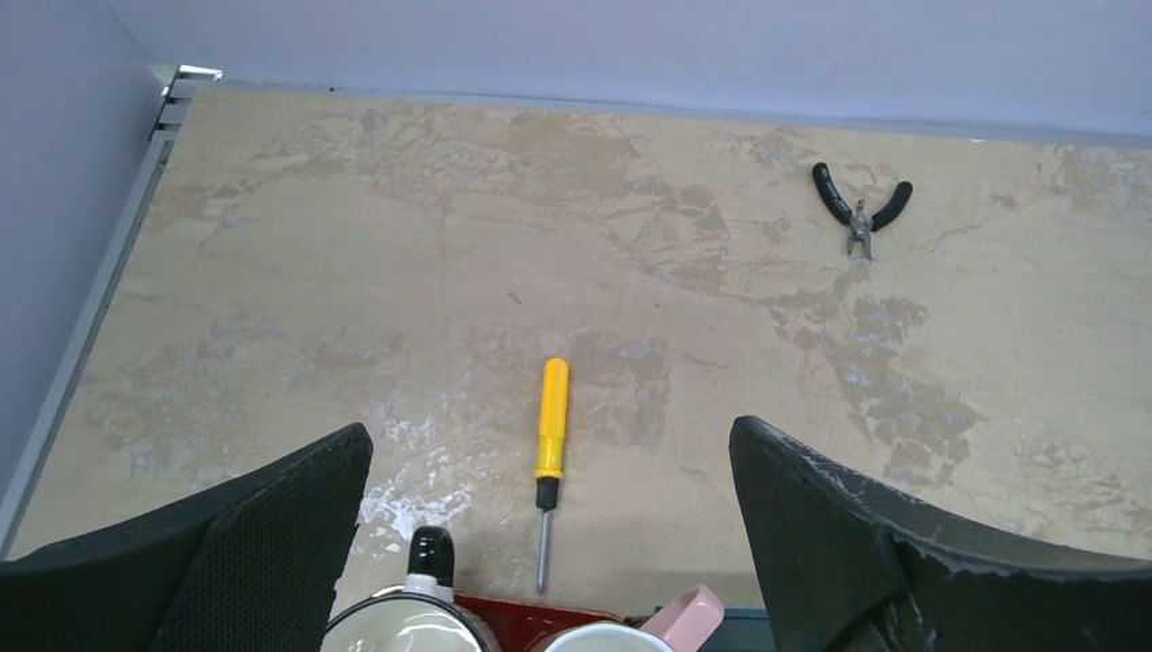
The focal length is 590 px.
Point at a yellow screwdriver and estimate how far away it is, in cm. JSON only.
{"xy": [553, 394], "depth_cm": 38.5}
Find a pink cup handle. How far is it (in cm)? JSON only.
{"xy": [685, 621], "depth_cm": 25.8}
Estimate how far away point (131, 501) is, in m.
0.352
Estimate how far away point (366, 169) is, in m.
0.468
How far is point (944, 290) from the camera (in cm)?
46.0
